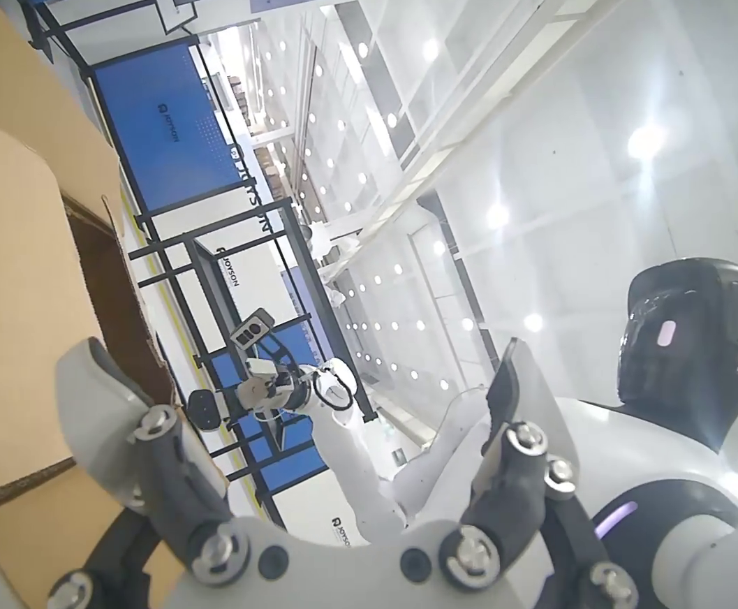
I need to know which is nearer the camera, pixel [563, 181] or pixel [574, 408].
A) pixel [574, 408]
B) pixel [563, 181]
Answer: A) pixel [574, 408]
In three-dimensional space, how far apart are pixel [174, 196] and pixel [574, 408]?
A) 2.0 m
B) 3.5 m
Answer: B) 3.5 m
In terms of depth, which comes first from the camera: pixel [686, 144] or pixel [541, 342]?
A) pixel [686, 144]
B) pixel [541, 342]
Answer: A) pixel [686, 144]
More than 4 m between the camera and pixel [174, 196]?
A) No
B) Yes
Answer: A) No
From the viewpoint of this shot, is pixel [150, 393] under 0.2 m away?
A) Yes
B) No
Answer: B) No
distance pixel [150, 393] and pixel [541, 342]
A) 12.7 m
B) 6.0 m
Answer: B) 6.0 m
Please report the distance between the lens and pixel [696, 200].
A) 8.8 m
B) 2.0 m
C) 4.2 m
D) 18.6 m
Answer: C) 4.2 m
